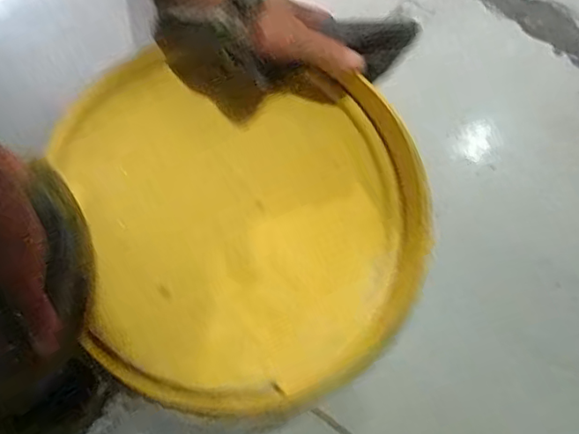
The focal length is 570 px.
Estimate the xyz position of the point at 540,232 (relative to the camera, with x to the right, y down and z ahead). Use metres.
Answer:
(0.335, 0.021, 0.775)

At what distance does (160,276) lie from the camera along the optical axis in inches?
16.88

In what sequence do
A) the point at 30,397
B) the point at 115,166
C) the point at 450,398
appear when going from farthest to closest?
the point at 450,398 > the point at 115,166 > the point at 30,397

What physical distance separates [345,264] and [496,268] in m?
0.406

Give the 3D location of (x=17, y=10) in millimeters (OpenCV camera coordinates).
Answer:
(-372, -283, 772)

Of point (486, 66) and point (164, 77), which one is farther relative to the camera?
point (486, 66)

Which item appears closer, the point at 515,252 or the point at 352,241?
the point at 352,241

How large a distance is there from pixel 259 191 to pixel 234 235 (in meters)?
0.040

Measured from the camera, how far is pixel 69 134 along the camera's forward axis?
41.3 centimetres

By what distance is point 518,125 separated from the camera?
789mm

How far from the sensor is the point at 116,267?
41.7 cm

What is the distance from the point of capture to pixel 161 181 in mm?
440

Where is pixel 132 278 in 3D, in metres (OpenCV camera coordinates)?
(-0.116, 0.045, 0.420)

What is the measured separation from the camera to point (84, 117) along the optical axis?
418 mm

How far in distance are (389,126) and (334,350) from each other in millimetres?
175

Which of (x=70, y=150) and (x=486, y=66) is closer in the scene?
(x=70, y=150)

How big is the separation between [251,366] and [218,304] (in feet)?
0.174

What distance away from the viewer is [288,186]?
45.9 centimetres

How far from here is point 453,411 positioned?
0.736m

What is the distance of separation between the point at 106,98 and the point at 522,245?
1.924ft

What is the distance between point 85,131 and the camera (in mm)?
418

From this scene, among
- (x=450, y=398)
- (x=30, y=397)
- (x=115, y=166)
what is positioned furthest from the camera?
(x=450, y=398)

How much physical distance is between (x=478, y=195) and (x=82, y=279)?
578 mm
